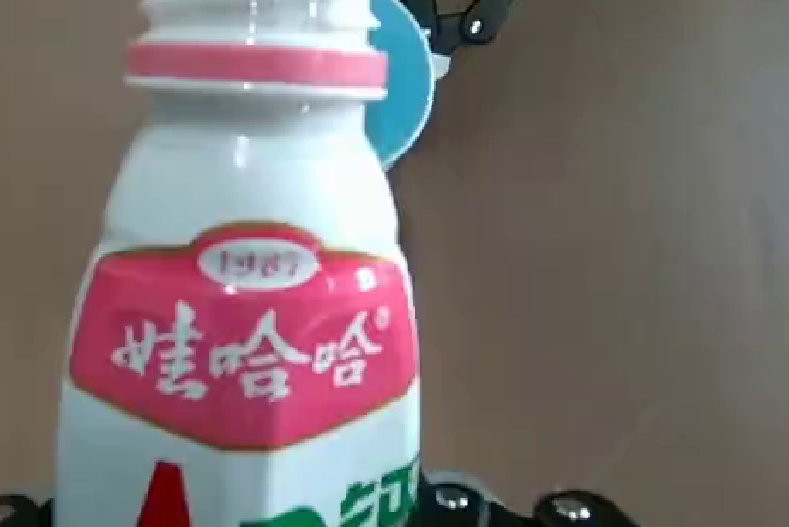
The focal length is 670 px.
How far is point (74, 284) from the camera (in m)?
0.27
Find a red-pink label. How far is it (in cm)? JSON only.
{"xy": [252, 337], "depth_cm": 8.5}
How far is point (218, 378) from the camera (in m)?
0.09
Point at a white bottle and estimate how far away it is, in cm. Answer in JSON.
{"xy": [237, 450], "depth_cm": 8.4}
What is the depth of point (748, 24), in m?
0.33
